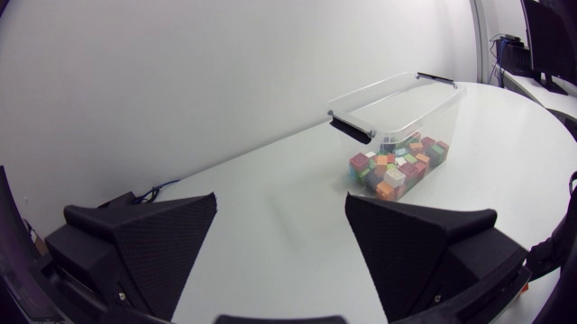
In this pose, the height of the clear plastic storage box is 17.7 cm.
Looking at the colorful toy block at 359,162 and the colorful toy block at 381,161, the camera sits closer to the colorful toy block at 381,161.
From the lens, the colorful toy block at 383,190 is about 33.7 cm away.
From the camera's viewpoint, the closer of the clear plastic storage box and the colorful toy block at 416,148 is the clear plastic storage box.
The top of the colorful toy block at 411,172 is 8.0 cm above the table.
